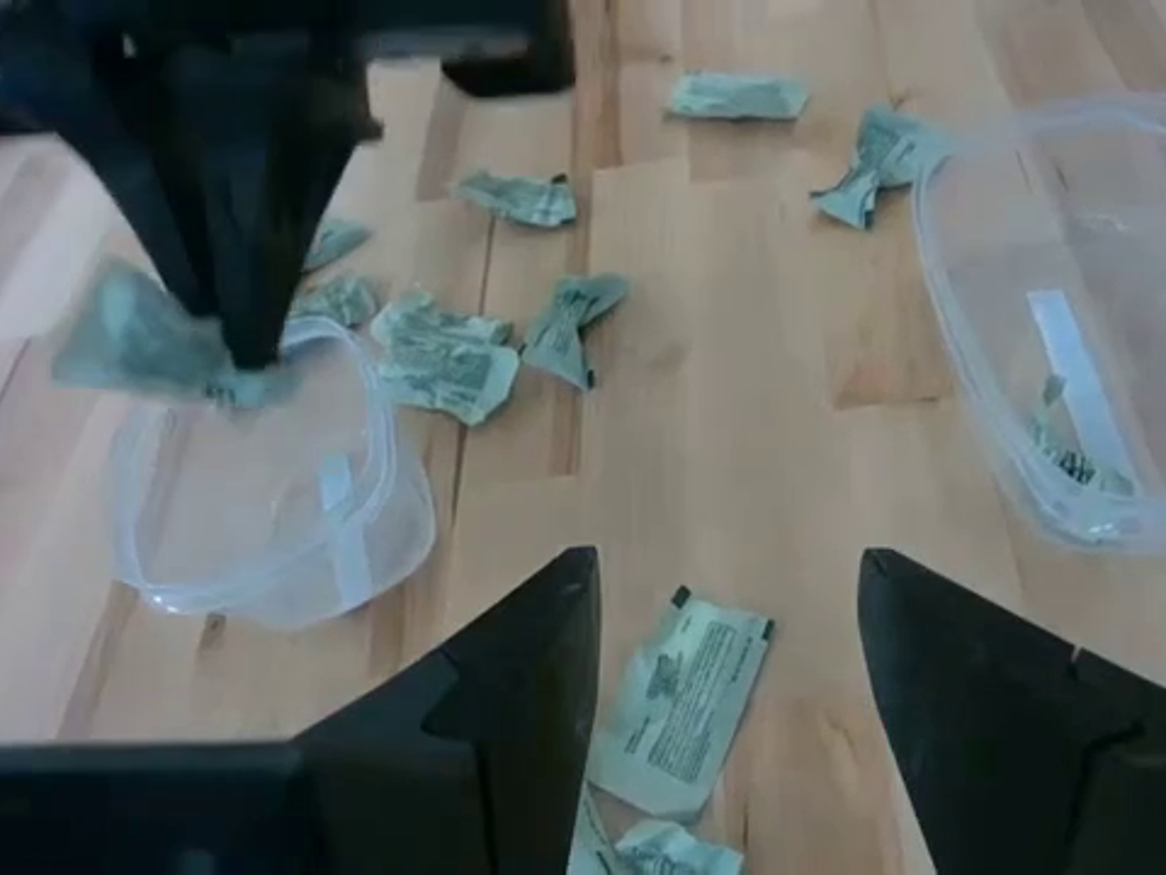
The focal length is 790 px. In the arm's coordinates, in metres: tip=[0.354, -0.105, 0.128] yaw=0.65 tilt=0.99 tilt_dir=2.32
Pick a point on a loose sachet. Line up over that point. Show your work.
Loose sachet: at (686, 701)
Spot straight below the gripper: (767, 788)
Error right in the image ≈ -0.021 m
Error up in the image ≈ 0.022 m
Image right, in the arm's axes = (cos(yaw), sin(yaw)) = (cos(0.65), sin(0.65)) = (0.796, 0.605)
Image up, in the arm's axes = (-sin(yaw), cos(yaw)) = (-0.605, 0.796)
Move = error right * image right + error up * image up = -0.021 * (0.796, 0.605) + 0.022 * (-0.605, 0.796) = (-0.030, 0.005) m
New position = tip + move = (0.354, -0.105) + (-0.030, 0.005) = (0.324, -0.100) m
Length of the move = sqrt((-0.030)^2 + 0.005^2) = 0.030 m
Lined up to begin with (within 0.02 m)? 0.030 >= 0.02, so no
